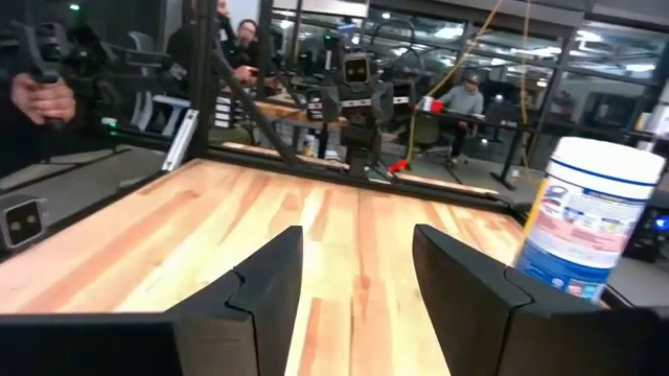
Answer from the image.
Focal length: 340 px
| the point at x=161, y=209/the point at x=581, y=234 farther from lens | The point at x=161, y=209 |
| the point at x=282, y=172 depth | 76.7 cm |
| the point at x=504, y=63 vs the point at x=77, y=66 closest | The point at x=77, y=66 |
| dist the point at x=581, y=234 to the point at x=358, y=83 | 39.1 cm |
| estimated depth of the point at x=536, y=121 | 440.2 cm |
